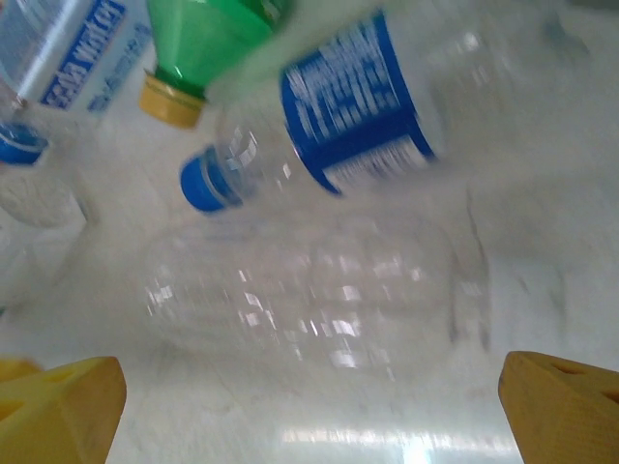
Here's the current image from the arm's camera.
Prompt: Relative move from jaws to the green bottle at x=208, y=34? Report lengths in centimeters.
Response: Left 4.3cm; up 7.8cm; forward 11.4cm.

